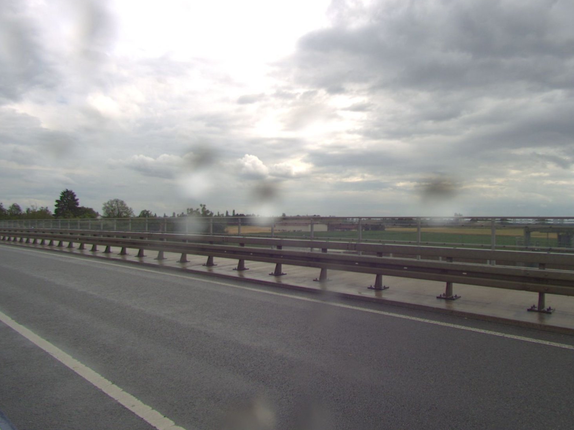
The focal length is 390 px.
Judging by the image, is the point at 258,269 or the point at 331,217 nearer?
the point at 258,269

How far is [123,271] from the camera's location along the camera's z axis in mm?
10548

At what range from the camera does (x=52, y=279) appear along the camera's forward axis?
9531 millimetres

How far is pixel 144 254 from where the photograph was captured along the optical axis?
1413 centimetres

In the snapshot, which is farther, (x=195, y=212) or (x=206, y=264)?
(x=195, y=212)

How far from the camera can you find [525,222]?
336 inches

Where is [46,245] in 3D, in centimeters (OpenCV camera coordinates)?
(-1316, 159, 2182)

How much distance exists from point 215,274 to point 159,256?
155 inches

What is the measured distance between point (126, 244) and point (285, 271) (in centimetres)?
702

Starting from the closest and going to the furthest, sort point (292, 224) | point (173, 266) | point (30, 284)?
point (30, 284) < point (173, 266) < point (292, 224)

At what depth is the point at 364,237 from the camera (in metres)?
11.7

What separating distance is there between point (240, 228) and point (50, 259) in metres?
6.86

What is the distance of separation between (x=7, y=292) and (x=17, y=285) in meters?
0.95

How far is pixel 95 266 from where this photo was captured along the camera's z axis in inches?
471

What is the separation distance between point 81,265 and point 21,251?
8305mm

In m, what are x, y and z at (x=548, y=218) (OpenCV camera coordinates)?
(5.53, 0.06, 8.18)

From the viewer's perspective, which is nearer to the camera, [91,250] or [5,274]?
[5,274]

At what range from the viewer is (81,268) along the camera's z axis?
1167 centimetres

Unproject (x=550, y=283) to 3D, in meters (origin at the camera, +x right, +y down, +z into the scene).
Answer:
(3.58, 0.91, 5.26)

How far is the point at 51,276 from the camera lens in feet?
33.5

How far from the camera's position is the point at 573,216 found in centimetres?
790

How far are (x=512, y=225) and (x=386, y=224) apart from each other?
3.12 meters

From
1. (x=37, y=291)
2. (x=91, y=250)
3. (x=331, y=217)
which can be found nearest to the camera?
(x=37, y=291)
